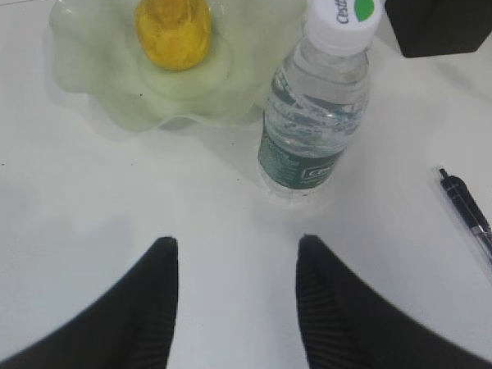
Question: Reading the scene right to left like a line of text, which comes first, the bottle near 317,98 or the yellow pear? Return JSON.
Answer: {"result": "the bottle"}

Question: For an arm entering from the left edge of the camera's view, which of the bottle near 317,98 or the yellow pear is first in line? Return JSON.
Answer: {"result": "the yellow pear"}

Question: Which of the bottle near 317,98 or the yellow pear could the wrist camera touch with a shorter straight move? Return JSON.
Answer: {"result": "the bottle"}

